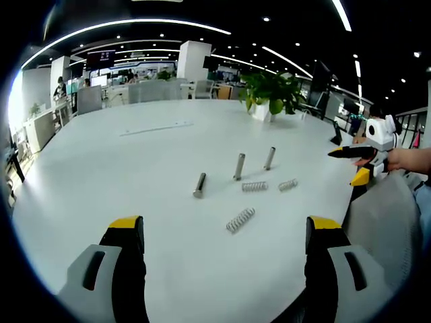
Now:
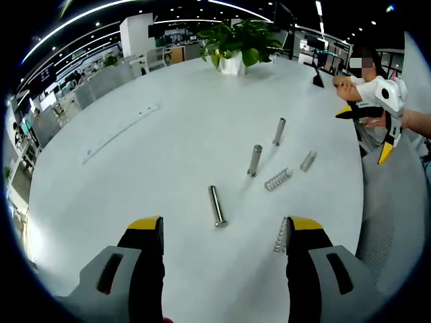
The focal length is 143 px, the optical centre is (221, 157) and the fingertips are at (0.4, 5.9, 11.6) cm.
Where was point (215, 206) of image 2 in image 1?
[200, 184]
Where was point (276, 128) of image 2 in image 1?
[267, 155]
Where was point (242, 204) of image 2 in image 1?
[219, 192]
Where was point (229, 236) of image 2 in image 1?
[201, 205]
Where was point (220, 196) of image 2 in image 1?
[206, 180]
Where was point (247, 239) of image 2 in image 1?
[211, 211]
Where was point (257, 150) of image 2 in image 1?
[241, 156]
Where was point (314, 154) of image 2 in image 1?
[296, 183]
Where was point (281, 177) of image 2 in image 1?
[257, 185]
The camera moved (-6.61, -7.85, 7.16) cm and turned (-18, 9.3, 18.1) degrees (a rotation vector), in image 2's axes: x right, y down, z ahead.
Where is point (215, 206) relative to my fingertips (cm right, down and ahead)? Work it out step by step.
In image 1: (200, 184)
Lens distortion: small
Without the rotation = (200, 184) rotated by (18, -9.3, -18.1) degrees = (179, 148)
Disparity in y = 148 - 206 = -58 px
Pixels from centre = 148 - 157 = -9 px
Depth = (focal length * move down - pixels from centre * move ahead) / disparity = (143 * (-7.85) - (-9) * 7.16) / (-58) = (-1122.55 - (-64.44)) / (-58) = -1058.11 / (-58) = 18.2 cm
Right of the camera ≈ -0.7 cm
Down from the camera ≈ 6.6 cm
Offset = (right, down, depth) - fingertips = (-0.7, 6.6, 18.2) - (0.4, 5.9, 11.6) = (-1.1, 0.7, 6.6) cm
Is that point where the fingertips would close? no
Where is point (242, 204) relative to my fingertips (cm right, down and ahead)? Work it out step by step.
In image 1: (219, 192)
Lens distortion: small
Without the rotation = (219, 192) rotated by (18, -9.3, -18.1) degrees = (200, 150)
Disparity in y = 150 - 204 = -54 px
Pixels from centre = 150 - 157 = -7 px
Depth = (focal length * move down - pixels from centre * move ahead) / disparity = (143 * (-7.85) - (-7) * 7.16) / (-54) = (-1122.55 - (-50.12)) / (-54) = -1072.43 / (-54) = 19.9 cm
Right of the camera ≈ 3.1 cm
Down from the camera ≈ 6.9 cm
Offset = (right, down, depth) - fingertips = (3.1, 6.9, 19.9) - (0.4, 5.9, 11.6) = (2.7, 1.0, 8.3) cm
Is that point where the fingertips would close? no
